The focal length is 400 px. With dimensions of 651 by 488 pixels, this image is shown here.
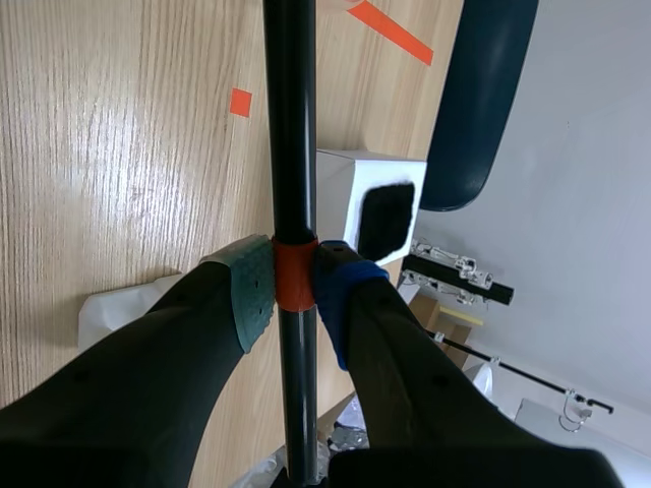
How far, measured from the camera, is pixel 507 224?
5.594 ft

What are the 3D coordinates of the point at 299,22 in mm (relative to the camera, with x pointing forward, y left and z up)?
(93, 8, 51)

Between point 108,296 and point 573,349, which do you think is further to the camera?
point 573,349

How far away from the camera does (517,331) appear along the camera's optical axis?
2114mm

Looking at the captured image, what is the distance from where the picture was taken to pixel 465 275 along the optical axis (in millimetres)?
1763

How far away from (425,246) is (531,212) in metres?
0.505

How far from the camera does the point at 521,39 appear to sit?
2.046 ft

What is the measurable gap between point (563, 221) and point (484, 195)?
1.027 ft

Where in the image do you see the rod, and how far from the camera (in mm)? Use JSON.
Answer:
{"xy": [290, 122], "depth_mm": 101}

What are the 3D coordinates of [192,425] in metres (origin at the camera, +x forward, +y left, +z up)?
(0.076, 0.027, -0.036)

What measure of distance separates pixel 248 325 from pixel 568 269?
6.110ft

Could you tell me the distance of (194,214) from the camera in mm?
308

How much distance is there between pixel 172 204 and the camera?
0.290 meters

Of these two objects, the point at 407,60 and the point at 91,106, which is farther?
the point at 407,60

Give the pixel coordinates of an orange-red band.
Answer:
(296,278)

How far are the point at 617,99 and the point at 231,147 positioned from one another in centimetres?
136.6

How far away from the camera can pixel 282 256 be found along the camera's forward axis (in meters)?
0.115

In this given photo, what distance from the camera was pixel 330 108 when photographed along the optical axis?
0.401 metres

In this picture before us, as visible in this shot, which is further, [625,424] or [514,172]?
[625,424]
